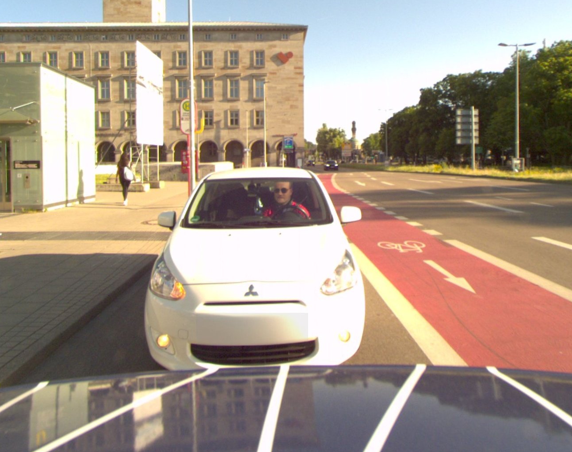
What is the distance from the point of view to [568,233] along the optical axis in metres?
8.23

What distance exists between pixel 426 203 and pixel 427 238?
6.09 m

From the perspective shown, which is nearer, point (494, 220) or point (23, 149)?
point (494, 220)

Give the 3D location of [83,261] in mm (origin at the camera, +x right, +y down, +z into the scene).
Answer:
(-3237, 529, 6606)

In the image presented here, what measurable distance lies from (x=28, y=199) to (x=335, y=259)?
1123cm

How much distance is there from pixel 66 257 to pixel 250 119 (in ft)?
164

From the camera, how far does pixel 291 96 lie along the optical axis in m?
53.9

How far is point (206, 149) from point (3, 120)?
48.3 m

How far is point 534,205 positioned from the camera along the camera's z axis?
494 inches

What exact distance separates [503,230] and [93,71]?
58.0 meters

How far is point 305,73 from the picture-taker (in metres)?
53.3

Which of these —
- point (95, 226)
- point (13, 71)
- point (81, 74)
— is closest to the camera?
point (95, 226)

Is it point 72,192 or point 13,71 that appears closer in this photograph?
point 13,71

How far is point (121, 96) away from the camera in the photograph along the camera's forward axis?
53.5 metres

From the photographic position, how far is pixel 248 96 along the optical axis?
53781 millimetres

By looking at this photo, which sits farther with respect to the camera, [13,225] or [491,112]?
[491,112]

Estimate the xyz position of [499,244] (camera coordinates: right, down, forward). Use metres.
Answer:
(3.97, 0.30, 7.63)

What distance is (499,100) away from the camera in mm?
60950

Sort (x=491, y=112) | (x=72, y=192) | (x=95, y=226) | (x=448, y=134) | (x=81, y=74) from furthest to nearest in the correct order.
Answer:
(x=448, y=134) > (x=491, y=112) > (x=81, y=74) > (x=72, y=192) > (x=95, y=226)

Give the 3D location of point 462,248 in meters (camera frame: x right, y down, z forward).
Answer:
(3.15, 0.36, 7.34)

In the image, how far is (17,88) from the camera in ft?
35.3

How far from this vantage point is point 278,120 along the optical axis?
5441 centimetres

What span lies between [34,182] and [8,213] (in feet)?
4.81
